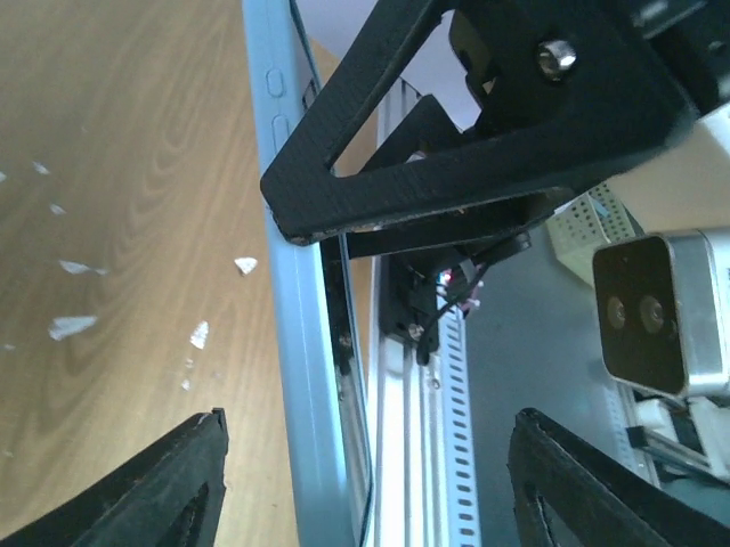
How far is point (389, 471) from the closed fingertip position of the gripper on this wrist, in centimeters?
26.7

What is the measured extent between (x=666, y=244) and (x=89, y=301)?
264 millimetres

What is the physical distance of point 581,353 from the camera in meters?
0.670

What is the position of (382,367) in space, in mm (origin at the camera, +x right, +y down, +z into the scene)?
(16, 75, 377)

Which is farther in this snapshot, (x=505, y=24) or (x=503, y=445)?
(x=503, y=445)

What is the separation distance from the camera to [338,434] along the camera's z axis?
0.306ft

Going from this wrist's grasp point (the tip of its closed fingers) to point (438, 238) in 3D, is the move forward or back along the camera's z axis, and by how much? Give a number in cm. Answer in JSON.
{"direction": "forward", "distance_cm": 8.0}

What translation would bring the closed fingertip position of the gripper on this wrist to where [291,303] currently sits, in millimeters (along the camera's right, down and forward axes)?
(-16, -29, 1)

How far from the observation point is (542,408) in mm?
528

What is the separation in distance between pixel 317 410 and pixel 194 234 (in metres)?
0.245

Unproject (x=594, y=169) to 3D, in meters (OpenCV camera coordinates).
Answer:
(0.043, -0.020, 0.082)

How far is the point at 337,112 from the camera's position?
9.4cm

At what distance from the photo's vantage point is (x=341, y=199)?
0.094 metres

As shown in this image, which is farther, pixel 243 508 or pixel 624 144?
pixel 243 508

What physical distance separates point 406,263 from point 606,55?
359 mm

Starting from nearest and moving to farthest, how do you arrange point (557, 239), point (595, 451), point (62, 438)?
point (595, 451) → point (62, 438) → point (557, 239)

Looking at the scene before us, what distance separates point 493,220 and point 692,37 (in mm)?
95

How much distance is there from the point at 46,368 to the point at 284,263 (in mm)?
191

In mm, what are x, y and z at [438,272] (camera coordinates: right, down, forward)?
(74, -5, 440)

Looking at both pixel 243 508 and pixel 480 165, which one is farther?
pixel 243 508

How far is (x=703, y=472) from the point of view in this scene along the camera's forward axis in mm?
744

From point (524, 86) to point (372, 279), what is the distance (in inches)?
12.87

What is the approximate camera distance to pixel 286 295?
0.097m

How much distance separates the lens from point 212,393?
0.886ft

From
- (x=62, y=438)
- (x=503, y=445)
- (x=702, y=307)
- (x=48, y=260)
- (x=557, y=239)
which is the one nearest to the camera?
(x=702, y=307)

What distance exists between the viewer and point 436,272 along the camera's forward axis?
438 mm

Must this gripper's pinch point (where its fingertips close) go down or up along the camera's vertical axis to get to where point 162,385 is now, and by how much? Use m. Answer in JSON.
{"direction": "down", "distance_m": 0.027}
